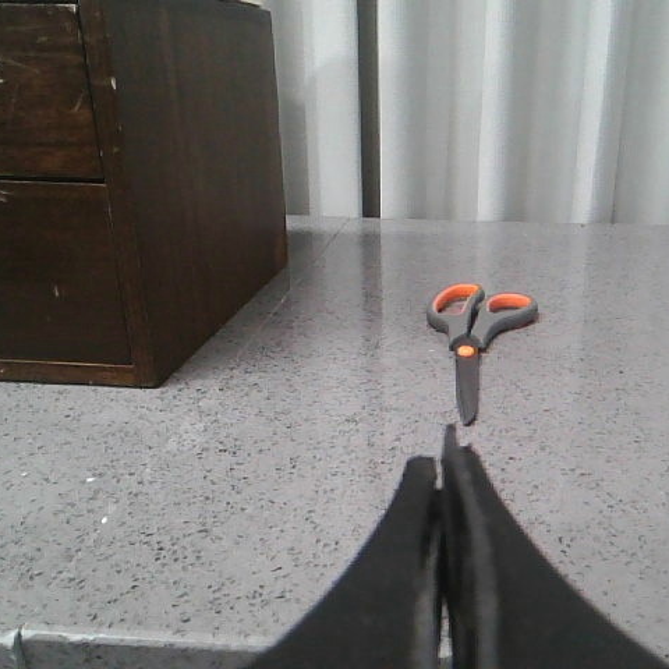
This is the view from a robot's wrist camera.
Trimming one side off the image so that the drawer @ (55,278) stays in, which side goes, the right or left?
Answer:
right
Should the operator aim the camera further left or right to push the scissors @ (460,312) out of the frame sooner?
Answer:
left
